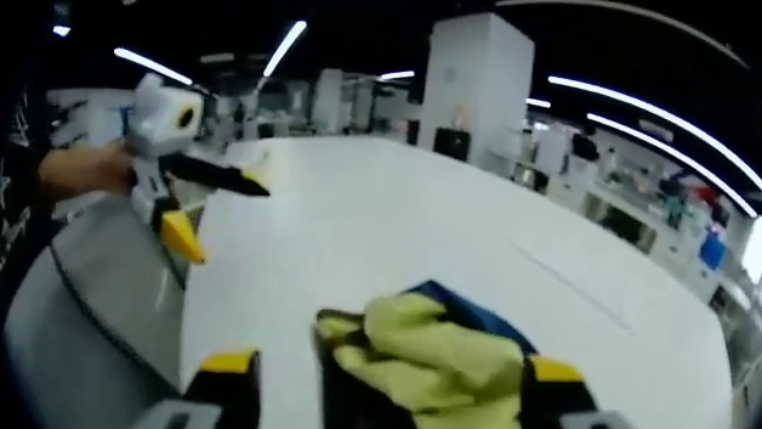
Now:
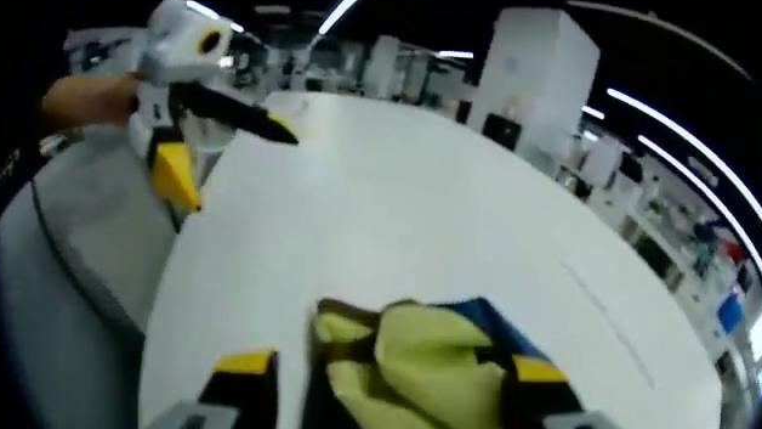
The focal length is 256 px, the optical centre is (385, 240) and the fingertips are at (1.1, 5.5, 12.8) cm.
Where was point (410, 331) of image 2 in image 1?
[385, 310]
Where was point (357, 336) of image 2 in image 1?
[351, 329]
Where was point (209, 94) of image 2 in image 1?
[189, 161]
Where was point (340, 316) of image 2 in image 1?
[335, 319]
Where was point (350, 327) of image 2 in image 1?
[344, 325]
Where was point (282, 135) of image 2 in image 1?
[256, 189]
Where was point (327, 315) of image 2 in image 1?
[325, 320]
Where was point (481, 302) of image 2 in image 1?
[431, 283]
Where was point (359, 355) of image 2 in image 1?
[355, 341]
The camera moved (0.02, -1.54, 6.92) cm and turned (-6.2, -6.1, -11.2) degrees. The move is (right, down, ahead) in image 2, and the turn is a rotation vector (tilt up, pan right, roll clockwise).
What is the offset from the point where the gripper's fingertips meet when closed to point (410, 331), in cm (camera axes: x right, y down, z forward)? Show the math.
In image 1: (385, 310)
Lens distortion: small
Corrected for the turn = (385, 310) rotated by (6.2, 6.1, 11.2) degrees = (401, 283)
Shift in y = 283 - 331 = -48 px
Pixels from centre = 283 - 240 = 43 px
Depth = (focal length · move down - pixels from centre · move ahead) / shift = (256 · (-1.54) - 43 · 6.92) / (-48) = (-394.24 - 297.56) / (-48) = -691.8 / (-48) = 14.4 cm
Right of the camera ≈ 1.5 cm
Down from the camera ≈ 5.4 cm
Offset = (right, down, depth) - fingertips = (1.5, 5.4, 14.4) - (1.1, 5.5, 12.8) = (0.4, -0.1, 1.6) cm
Between the fingers? no
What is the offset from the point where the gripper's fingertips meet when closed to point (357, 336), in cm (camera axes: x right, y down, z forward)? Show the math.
In image 1: (351, 329)
Lens distortion: small
Corrected for the turn = (351, 329) rotated by (6.2, 6.1, 11.2) degrees = (366, 293)
Shift in y = 293 - 336 = -43 px
Pixels from centre = 293 - 240 = 53 px
Depth = (focal length · move down - pixels from centre · move ahead) / shift = (256 · (-1.54) - 53 · 6.92) / (-43) = (-394.24 - 366.76) / (-43) = -761 / (-43) = 17.7 cm
Right of the camera ≈ -2.1 cm
Down from the camera ≈ 7.0 cm
Offset = (right, down, depth) - fingertips = (-2.1, 7.0, 17.7) - (1.1, 5.5, 12.8) = (-3.2, 1.5, 4.9) cm
Between the fingers? no
